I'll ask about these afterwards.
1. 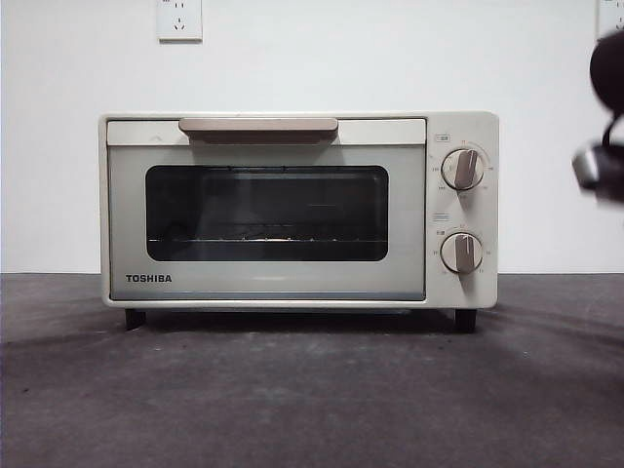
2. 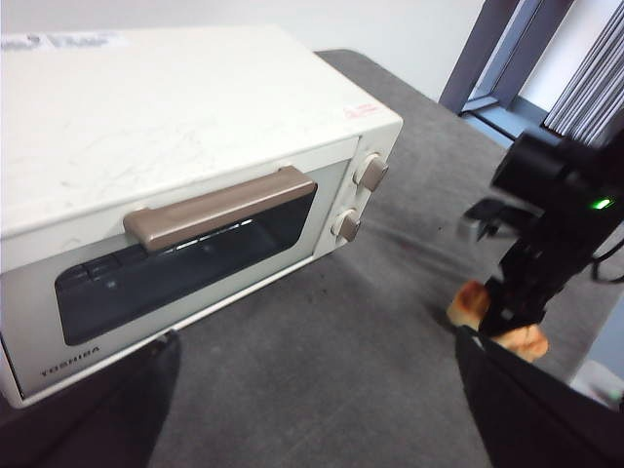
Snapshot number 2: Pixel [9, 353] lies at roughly 28 cm from the camera.
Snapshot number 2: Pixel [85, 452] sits 8 cm from the camera.
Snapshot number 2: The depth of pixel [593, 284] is 69 cm.
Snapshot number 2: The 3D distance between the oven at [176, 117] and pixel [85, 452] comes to 28 cm.
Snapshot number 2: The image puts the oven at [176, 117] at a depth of 32 cm.
